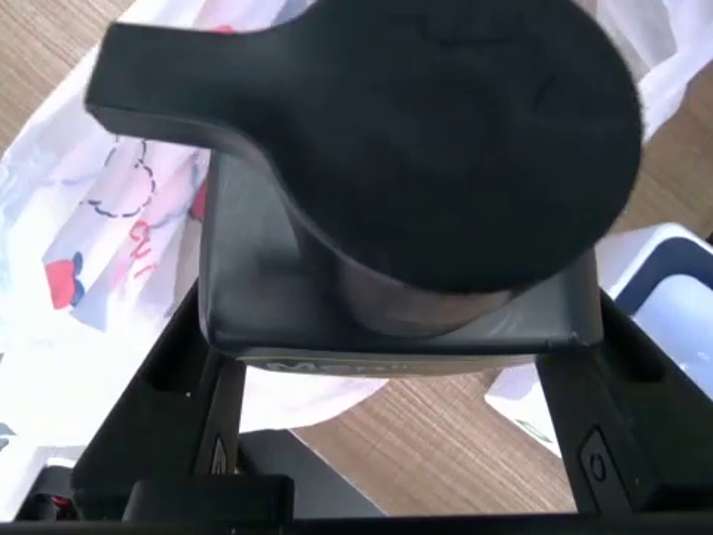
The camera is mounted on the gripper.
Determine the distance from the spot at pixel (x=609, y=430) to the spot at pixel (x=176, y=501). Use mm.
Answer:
The spot at pixel (x=176, y=501) lies at a distance from the spot at pixel (x=609, y=430) of about 66 mm.
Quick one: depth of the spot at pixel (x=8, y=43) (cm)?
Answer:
The range from the camera to the spot at pixel (x=8, y=43) is 28.8 cm.
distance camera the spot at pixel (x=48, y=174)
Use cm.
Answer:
The estimated depth of the spot at pixel (x=48, y=174) from the camera is 20.4 cm.
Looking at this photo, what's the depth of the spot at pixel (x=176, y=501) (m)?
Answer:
The distance from the camera to the spot at pixel (x=176, y=501) is 0.062 m.
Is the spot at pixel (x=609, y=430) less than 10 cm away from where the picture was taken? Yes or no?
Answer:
Yes
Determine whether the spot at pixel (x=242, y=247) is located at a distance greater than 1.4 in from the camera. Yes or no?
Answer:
Yes
